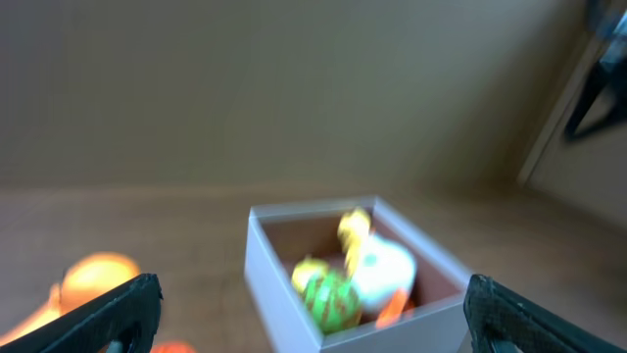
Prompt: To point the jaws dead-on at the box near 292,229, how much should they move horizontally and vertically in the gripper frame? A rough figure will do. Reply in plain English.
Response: The alignment correction needed for the box near 292,229 in the gripper's frame is 3 cm left and 17 cm down.

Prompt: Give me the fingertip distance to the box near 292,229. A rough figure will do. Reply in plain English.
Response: Straight-line range from the fingertips to the box near 292,229: 33 cm.

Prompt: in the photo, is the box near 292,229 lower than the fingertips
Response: No.

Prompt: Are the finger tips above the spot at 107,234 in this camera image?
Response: No.

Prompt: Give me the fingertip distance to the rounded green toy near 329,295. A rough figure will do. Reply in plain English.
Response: Straight-line range from the fingertips to the rounded green toy near 329,295: 24 cm.

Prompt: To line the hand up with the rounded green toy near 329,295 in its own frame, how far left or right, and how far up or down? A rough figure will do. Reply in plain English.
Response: To line the gripper up with the rounded green toy near 329,295 in its own frame, it should move 2 cm right and 17 cm down.

